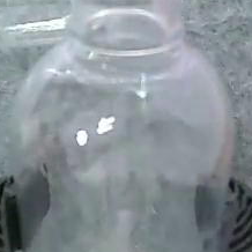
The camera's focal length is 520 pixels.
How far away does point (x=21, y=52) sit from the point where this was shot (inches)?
The camera is 8.4 in from point (x=21, y=52).
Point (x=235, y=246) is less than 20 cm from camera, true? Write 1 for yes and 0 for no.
1
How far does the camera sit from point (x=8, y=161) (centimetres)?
That's 19.9 cm.
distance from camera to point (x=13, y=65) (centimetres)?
20.9 cm from the camera.
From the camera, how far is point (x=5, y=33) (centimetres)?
Looks like 21.3 cm.
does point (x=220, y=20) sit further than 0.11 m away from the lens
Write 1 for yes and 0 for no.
1
